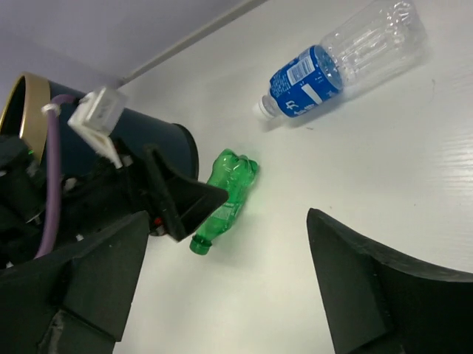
### Suppose the green bottle seen at [233, 171] is centered in the frame; which way should the camera turn to center the blue-labelled bottle seen at [377, 46] instead, right or left?
Right.

### Poking the blue-labelled bottle seen at [377, 46] so it moves toward the image's vertical centre line: left or right side?
Right.

